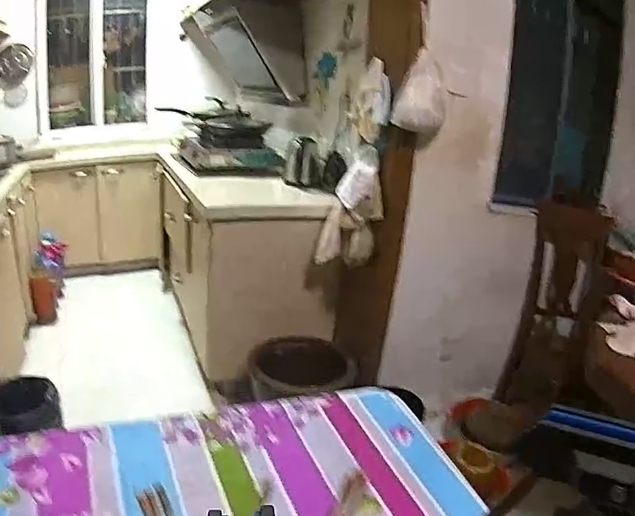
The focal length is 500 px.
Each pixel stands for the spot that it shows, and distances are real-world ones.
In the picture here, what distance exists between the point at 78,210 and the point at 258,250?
166.1 cm

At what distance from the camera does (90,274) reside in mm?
3043

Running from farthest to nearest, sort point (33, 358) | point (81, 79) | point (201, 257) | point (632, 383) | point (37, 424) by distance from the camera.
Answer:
point (81, 79) → point (33, 358) → point (201, 257) → point (37, 424) → point (632, 383)

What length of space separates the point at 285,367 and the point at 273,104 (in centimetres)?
143.6

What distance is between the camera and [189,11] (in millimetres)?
2657

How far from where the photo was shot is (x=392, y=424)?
0.78 metres

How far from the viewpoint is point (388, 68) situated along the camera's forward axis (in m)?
1.56

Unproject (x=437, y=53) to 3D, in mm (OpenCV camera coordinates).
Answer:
(390, -661, 1475)

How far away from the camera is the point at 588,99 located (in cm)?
194.5

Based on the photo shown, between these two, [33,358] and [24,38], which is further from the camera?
[24,38]

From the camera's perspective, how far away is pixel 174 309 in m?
2.70

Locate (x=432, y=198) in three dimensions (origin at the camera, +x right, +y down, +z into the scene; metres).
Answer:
(0.384, -0.208, 1.649)

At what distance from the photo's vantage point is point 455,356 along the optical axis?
1970 millimetres

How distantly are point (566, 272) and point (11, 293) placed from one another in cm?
240.1

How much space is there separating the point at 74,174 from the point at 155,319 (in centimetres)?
107.6

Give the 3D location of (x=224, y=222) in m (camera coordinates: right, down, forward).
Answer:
(-0.311, -0.126, 1.705)

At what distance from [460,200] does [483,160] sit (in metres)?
0.17

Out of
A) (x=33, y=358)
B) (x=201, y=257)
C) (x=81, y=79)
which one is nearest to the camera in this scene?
(x=201, y=257)

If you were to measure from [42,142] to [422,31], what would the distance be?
2706mm

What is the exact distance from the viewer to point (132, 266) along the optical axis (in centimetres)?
317.0

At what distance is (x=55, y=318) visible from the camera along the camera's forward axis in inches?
96.98

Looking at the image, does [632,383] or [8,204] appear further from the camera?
[8,204]

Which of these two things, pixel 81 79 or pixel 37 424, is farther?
pixel 81 79
